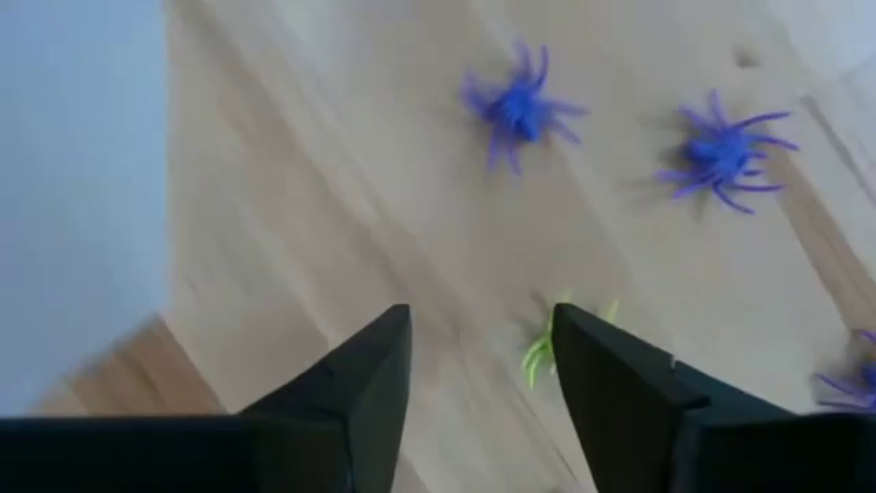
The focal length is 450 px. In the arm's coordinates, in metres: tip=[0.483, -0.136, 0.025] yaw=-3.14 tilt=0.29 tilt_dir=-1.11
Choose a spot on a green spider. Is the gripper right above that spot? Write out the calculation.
Green spider: pixel (539, 354)
Where the gripper would land: (492, 297)
Gap right in the picture: about 0.015 m
Gap up in the picture: about -0.017 m
Picture right, in the arm's axes = (cos(yaw), sin(yaw)) = (cos(-3.14), sin(-3.14)) = (-1.000, -0.002)
Picture up, in the arm's axes = (-sin(yaw), cos(yaw)) = (0.002, -1.000)
Move = gap right * picture right + gap up * picture up = 0.015 * (-1.000, -0.002) + (-0.017) * (0.002, -1.000) = (-0.015, 0.017) m
Target = tip + move = (0.483, -0.136) + (-0.015, 0.017) = (0.468, -0.119) m
Distance to move = sqrt((-0.015)^2 + 0.017^2) = 0.023 m
Lined up (within 0.02 m)? 0.023 >= 0.02, so no
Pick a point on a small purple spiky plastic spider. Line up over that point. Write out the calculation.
Small purple spiky plastic spider: pixel (853, 390)
Where the gripper would land: (492, 297)
Gap right in the picture: about 0.107 m
Gap up in the picture: about -0.026 m
Picture right, in the arm's axes = (cos(yaw), sin(yaw)) = (cos(-3.14), sin(-3.14)) = (-1.000, -0.002)
Picture up, in the arm's axes = (-sin(yaw), cos(yaw)) = (0.002, -1.000)
Move = gap right * picture right + gap up * picture up = 0.107 * (-1.000, -0.002) + (-0.026) * (0.002, -1.000) = (-0.107, 0.026) m
Target = tip + move = (0.483, -0.136) + (-0.107, 0.026) = (0.376, -0.110) m
Distance to move = sqrt((-0.107)^2 + 0.026^2) = 0.110 m
Lined up already (within 0.02 m)? 0.110 >= 0.02, so no
